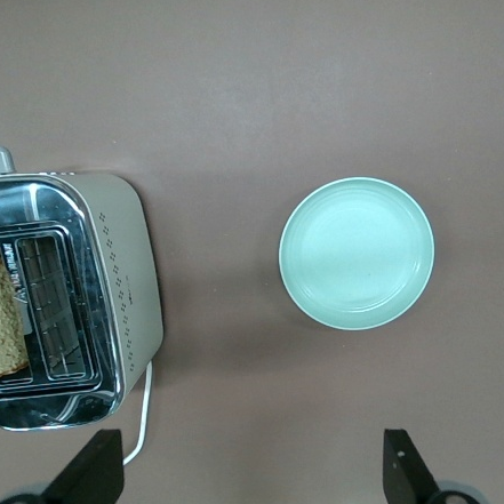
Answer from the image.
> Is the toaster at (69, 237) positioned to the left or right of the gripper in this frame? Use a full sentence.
Compared with the jaws, the toaster at (69, 237) is off to the left.
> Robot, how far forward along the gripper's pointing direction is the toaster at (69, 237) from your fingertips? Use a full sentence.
For the fingertips to be even with the toaster at (69, 237), the arm must advance 24.4 cm.
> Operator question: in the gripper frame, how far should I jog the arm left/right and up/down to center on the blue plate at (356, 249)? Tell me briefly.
Shift 10.6 cm to the right and 5.3 cm up.
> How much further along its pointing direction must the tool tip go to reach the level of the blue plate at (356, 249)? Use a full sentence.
The approach depth from the fingertips to the blue plate at (356, 249) is about 42.6 cm.
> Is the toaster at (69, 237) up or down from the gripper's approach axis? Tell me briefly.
Go up.
